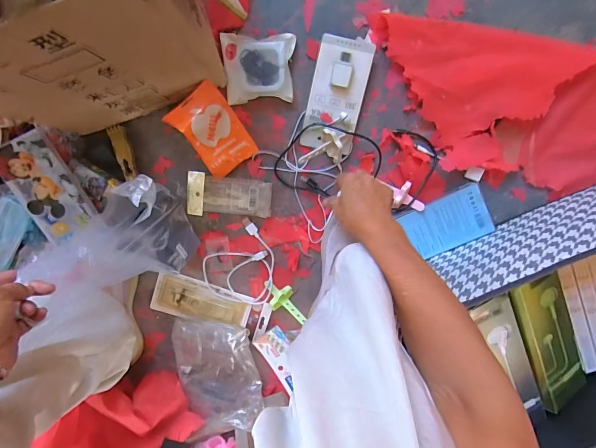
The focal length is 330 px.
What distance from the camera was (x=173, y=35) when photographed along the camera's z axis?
35.7 cm

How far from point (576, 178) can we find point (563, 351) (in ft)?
0.856

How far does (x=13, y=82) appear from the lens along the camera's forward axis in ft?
1.140

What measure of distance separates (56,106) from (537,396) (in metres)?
0.739

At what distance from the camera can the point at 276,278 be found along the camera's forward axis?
56.7cm

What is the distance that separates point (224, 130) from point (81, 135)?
0.747 ft

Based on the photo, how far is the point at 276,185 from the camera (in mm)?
556

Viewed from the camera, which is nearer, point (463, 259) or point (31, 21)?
point (31, 21)

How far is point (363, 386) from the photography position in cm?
23.9

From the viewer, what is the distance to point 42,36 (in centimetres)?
28.8

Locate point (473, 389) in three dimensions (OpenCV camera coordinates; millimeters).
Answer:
(138, 130, 263)

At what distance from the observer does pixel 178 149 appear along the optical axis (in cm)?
55.7

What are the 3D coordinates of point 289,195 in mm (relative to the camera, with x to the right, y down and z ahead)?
(-14, -48, 558)

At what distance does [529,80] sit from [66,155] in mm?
706

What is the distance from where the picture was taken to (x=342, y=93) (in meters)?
0.513

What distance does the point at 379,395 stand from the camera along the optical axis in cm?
22.3

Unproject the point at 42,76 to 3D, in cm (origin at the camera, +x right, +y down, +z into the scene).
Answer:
(-26.6, -15.3, 34.8)

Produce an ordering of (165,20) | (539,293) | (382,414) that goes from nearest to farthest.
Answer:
(382,414), (165,20), (539,293)

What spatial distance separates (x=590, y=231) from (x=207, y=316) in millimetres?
559

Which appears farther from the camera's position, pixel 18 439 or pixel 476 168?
pixel 476 168

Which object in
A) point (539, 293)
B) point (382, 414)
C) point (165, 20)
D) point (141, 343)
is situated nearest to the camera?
point (382, 414)

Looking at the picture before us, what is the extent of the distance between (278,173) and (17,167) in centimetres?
39.1

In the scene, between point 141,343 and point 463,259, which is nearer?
point 463,259
